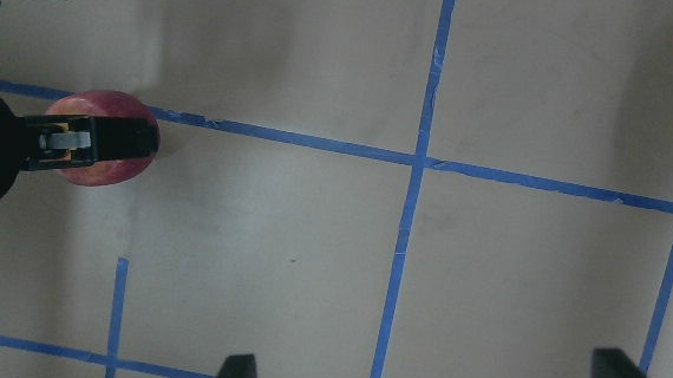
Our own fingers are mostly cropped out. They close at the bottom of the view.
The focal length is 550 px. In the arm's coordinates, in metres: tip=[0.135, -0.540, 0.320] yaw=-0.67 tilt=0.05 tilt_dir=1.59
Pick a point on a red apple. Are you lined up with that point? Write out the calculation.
Red apple: pixel (98, 102)
Spot straight below the gripper: (406, 204)
Gap right in the image ≈ -0.229 m
Gap up in the image ≈ 0.092 m
Image right, in the arm's axes = (cos(yaw), sin(yaw)) = (cos(-0.67), sin(-0.67)) = (0.784, -0.621)
Image up, in the arm's axes = (-sin(yaw), cos(yaw)) = (0.621, 0.784)
Move = gap right · image right + gap up · image up = -0.229 · (0.784, -0.621) + 0.092 · (0.621, 0.784) = (-0.122, 0.214) m
Target = tip + move = (0.135, -0.540) + (-0.122, 0.214) = (0.013, -0.326) m
Distance to move = √((-0.122)² + 0.214²) = 0.246 m
Lined up (within 0.02 m)? 0.246 ≥ 0.02, so no
